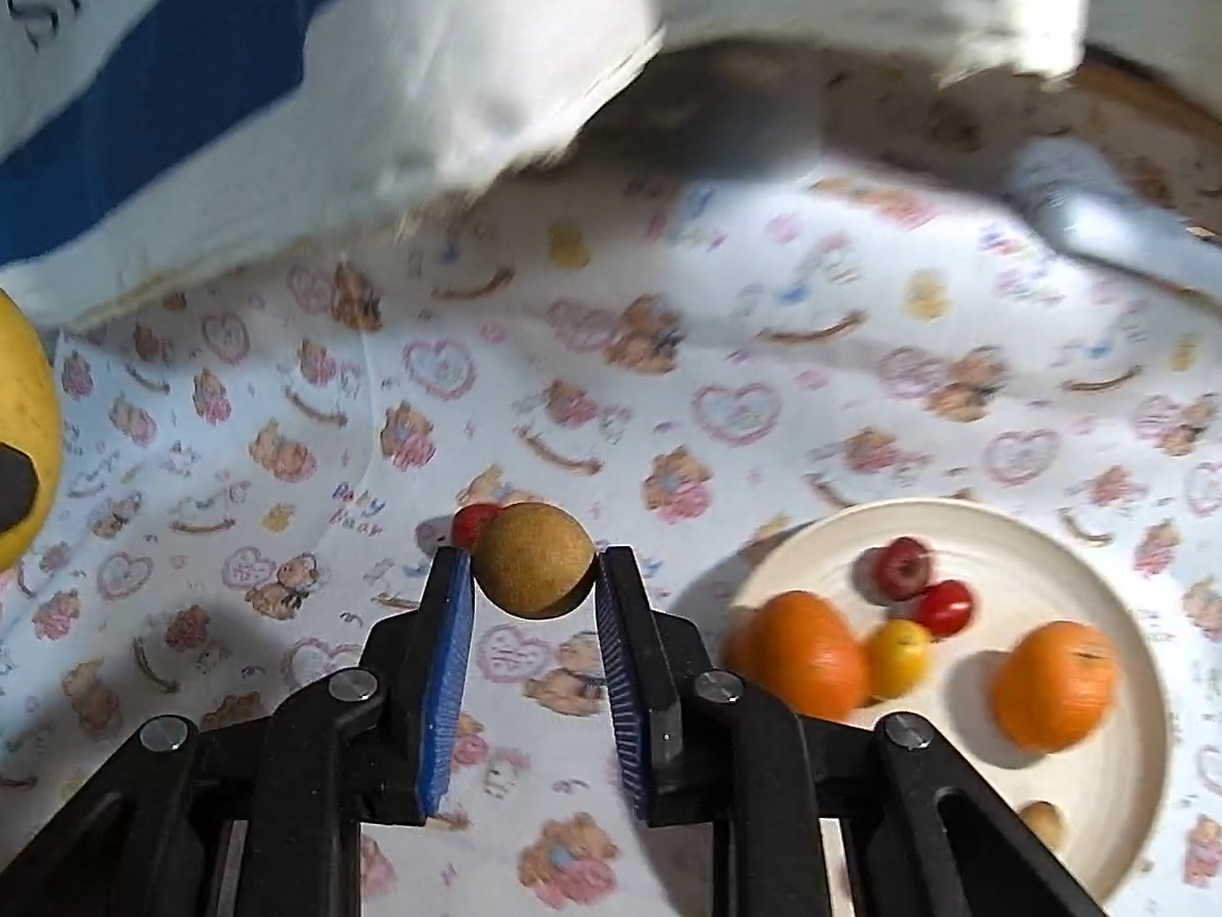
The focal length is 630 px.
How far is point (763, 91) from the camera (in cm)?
18.9
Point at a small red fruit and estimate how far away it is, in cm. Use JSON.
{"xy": [903, 569], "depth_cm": 21.1}
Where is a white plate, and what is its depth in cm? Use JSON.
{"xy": [1024, 578], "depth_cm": 20.4}
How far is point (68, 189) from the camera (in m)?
0.22
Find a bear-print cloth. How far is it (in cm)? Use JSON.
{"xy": [719, 364], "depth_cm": 23.7}
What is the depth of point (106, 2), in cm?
17.4
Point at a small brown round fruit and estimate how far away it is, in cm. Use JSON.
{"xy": [536, 555], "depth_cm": 11.4}
